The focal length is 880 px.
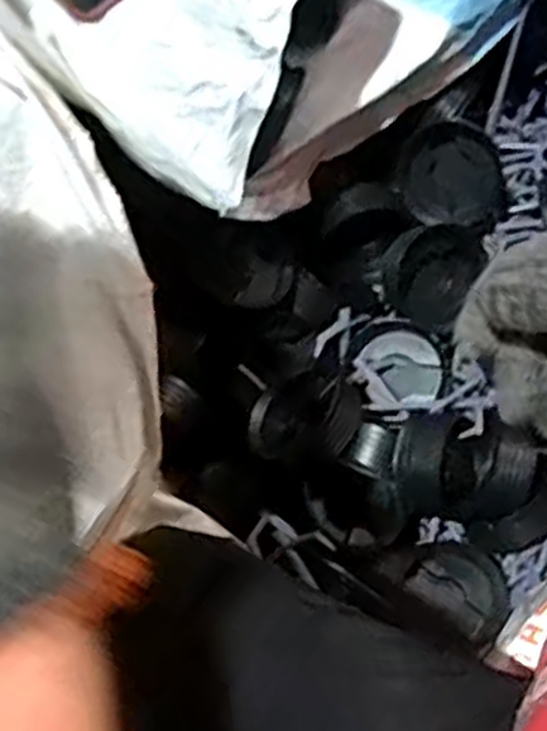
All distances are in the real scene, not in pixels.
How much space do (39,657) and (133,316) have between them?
9.40 inches

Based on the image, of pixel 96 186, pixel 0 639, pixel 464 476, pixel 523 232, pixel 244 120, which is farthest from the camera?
pixel 523 232

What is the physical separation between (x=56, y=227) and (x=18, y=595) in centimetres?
29.4

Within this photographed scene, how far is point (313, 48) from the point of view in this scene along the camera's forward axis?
0.590 meters

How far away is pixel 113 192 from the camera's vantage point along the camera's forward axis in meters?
0.452

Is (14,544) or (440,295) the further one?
(440,295)

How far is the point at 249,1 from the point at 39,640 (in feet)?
1.170

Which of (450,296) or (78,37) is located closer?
(78,37)

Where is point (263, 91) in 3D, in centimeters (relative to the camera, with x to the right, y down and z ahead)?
(-0.4, -14.7, 49.0)

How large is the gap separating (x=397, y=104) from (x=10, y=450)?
1.488ft

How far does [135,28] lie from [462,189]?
0.271 meters

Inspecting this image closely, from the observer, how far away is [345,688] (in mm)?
381

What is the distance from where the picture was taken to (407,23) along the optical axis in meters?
0.598

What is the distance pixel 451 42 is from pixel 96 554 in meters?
0.472

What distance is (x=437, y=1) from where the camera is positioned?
59.7 cm

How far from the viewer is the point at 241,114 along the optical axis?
0.496 m

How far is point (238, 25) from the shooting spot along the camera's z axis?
1.588 ft

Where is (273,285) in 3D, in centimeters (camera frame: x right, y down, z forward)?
(0.1, -5.5, 62.2)

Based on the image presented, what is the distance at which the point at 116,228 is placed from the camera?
0.453 m

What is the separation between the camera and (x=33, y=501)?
0.256 m

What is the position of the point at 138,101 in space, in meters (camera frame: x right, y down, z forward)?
(-0.073, -0.144, 0.507)

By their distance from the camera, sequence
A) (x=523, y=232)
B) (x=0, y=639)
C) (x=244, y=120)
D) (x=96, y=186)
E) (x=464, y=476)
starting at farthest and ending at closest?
1. (x=523, y=232)
2. (x=464, y=476)
3. (x=244, y=120)
4. (x=96, y=186)
5. (x=0, y=639)
